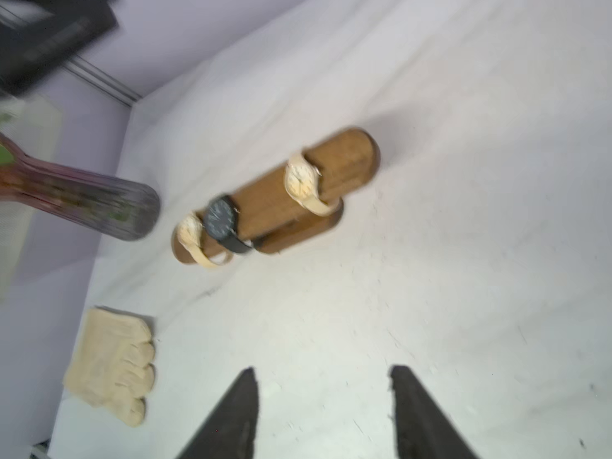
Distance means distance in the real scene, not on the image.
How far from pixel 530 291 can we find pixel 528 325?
25 millimetres

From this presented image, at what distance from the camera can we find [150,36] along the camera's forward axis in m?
0.58

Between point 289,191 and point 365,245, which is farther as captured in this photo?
point 365,245

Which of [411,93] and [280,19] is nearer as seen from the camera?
[411,93]

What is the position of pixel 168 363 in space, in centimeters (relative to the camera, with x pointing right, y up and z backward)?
(-19.8, -18.0, -42.1)

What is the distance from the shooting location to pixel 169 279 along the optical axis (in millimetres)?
468

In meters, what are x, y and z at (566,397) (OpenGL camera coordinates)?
(0.187, -0.112, -0.190)

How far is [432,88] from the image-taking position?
30.3cm

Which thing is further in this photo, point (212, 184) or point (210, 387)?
point (212, 184)

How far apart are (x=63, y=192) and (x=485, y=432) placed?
1.899ft

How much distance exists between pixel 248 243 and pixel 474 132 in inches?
10.13

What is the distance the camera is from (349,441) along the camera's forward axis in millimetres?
262

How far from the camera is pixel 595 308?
192 millimetres

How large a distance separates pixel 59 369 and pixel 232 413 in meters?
0.75

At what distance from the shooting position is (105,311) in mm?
533

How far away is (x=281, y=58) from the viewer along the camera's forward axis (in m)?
0.46

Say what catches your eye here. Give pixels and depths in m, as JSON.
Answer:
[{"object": "black watch", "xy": [222, 219], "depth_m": 0.295}]

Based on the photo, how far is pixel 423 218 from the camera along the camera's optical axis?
0.901 ft
